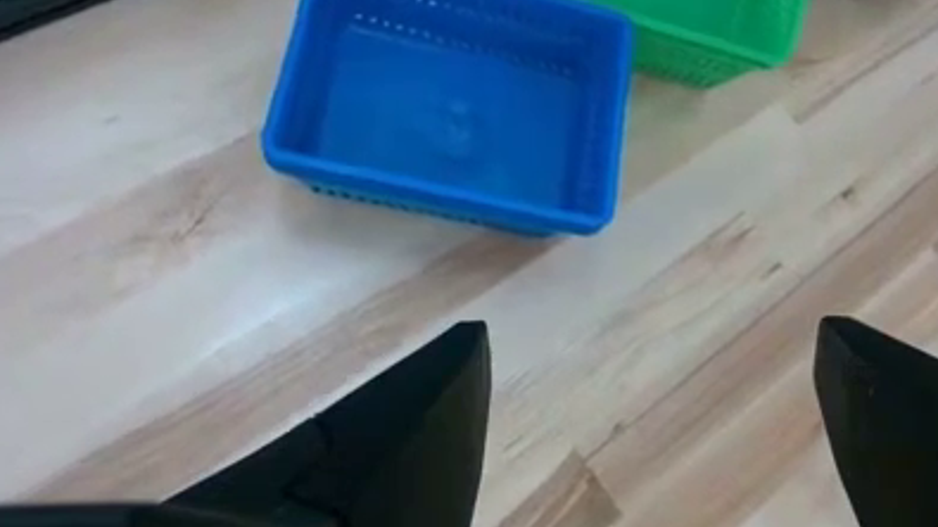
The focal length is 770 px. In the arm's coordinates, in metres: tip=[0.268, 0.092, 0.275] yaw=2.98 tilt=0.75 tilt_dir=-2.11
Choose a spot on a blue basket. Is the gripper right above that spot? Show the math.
Blue basket: at (452, 93)
Going straight down, the gripper lands at: (412, 450)
Gap right in the picture ≈ 0.006 m
Gap up in the picture ≈ 0.183 m
Picture right, in the arm's axes = (cos(yaw), sin(yaw)) = (cos(2.98), sin(2.98)) = (-0.987, 0.161)
Picture up, in the arm's axes = (-sin(yaw), cos(yaw)) = (-0.161, -0.987)
Move = gap right × picture right + gap up × picture up = 0.006 × (-0.987, 0.161) + 0.183 × (-0.161, -0.987) = (-0.035, -0.180) m
Target = tip + move = (0.268, 0.092) + (-0.035, -0.180) = (0.233, -0.088) m
Distance to move = √((-0.035)² + (-0.180)²) = 0.183 m
Lined up (within 0.02 m)? 0.183 ≥ 0.02, so no
